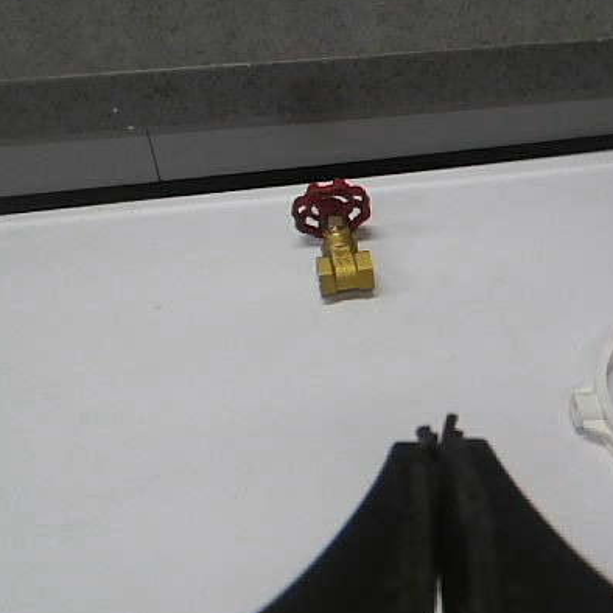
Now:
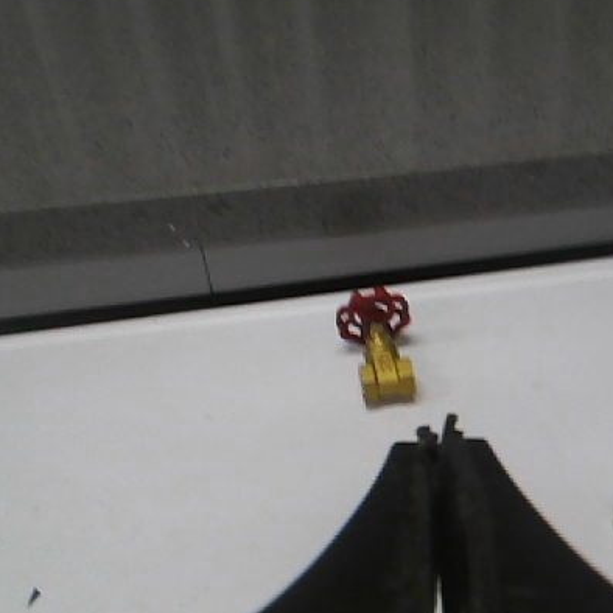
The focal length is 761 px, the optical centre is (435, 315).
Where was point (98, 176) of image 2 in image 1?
[34, 51]
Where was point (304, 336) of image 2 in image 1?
[257, 227]
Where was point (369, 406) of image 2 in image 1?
[326, 300]
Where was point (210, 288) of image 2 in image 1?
[158, 177]
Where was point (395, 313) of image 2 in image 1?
[355, 206]
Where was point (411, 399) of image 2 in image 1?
[370, 294]
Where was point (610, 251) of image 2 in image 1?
[580, 148]
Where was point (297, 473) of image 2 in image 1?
[251, 366]
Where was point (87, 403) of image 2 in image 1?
[32, 294]
